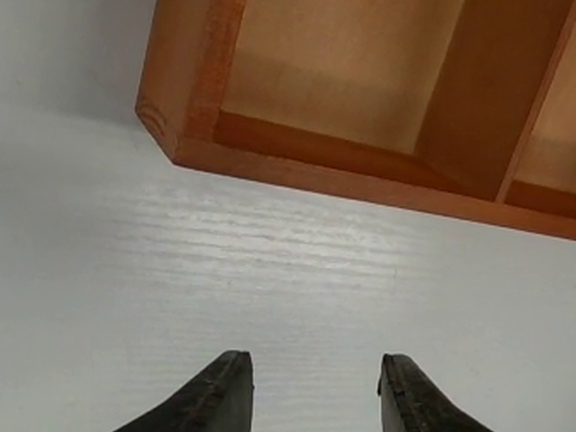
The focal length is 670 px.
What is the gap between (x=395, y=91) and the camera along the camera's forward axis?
209mm

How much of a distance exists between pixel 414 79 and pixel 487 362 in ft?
0.421

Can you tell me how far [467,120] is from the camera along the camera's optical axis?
0.643ft

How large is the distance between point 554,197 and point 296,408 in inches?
4.70

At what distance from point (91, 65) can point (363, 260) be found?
0.105 m

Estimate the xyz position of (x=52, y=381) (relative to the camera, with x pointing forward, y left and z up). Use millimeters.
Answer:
(204, 71, -51)

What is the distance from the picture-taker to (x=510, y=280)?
0.848 ft

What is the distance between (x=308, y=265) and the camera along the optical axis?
8.75 inches

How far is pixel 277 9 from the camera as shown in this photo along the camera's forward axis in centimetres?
18.7

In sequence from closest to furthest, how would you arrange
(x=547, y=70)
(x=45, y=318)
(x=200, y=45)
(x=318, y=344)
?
(x=200, y=45) < (x=547, y=70) < (x=45, y=318) < (x=318, y=344)

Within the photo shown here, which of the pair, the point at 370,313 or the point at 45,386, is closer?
the point at 45,386

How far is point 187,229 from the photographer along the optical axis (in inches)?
7.98

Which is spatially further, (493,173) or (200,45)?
(493,173)

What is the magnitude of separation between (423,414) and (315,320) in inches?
5.22

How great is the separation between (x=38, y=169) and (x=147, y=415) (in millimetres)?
99

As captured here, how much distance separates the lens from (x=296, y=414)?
243mm

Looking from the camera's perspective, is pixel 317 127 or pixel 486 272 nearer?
pixel 317 127

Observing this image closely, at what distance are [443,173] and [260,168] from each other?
0.237 feet

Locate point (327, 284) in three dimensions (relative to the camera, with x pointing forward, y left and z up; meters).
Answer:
(0.228, -0.014, -0.024)

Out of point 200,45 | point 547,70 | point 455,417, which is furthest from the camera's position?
point 547,70

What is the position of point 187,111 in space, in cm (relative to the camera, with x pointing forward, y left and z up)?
(14.2, 2.0, 2.1)

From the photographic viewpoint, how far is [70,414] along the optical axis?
0.689 feet

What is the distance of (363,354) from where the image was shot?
245 millimetres
